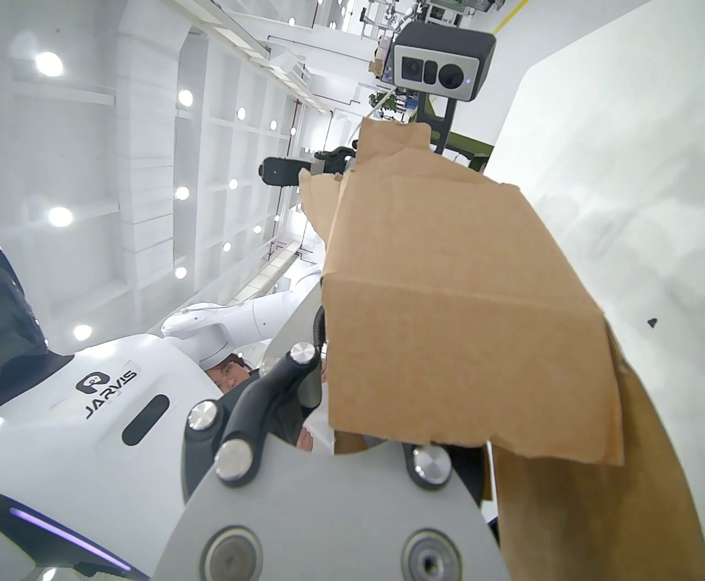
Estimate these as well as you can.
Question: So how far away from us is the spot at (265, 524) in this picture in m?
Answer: 0.05 m or so.

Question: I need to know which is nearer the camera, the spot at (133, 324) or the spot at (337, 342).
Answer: It's the spot at (337, 342).

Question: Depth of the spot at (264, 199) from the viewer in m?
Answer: Roughly 5.97 m from the viewpoint.

